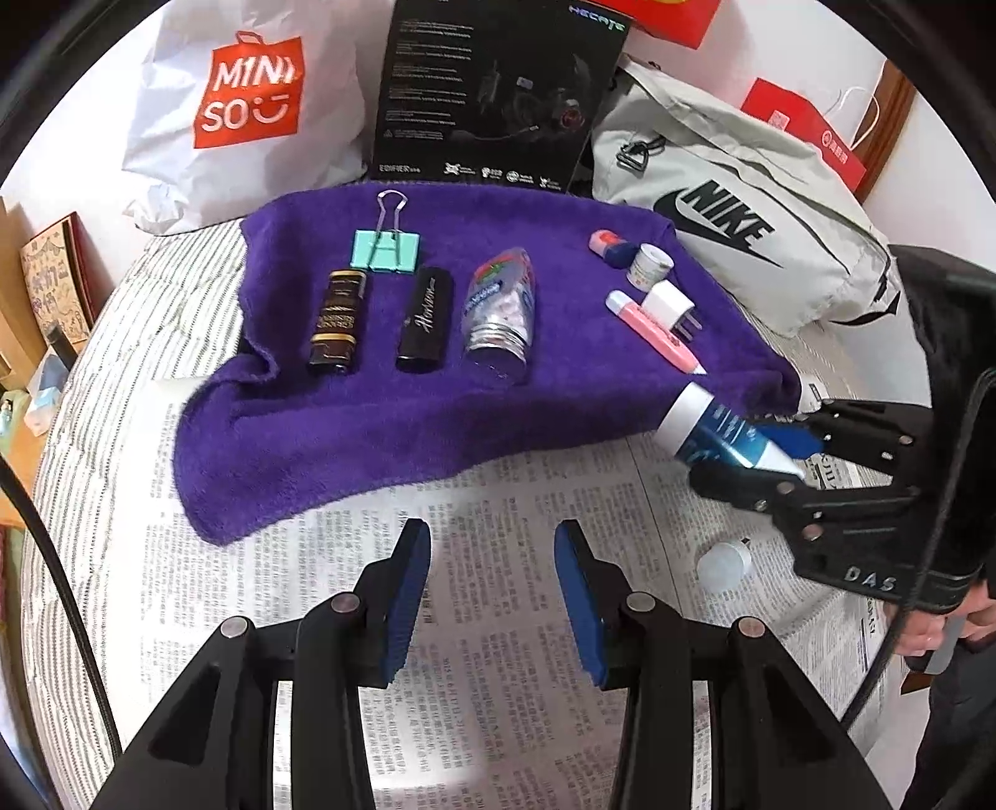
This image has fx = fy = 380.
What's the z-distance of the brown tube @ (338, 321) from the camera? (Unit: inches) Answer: 7
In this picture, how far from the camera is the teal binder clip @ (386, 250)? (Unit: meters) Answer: 0.22
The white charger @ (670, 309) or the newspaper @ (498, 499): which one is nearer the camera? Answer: newspaper
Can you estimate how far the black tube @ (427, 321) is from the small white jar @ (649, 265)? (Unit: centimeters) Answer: 19
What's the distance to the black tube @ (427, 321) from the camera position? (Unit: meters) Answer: 0.19
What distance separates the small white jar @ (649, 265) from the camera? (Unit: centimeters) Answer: 26
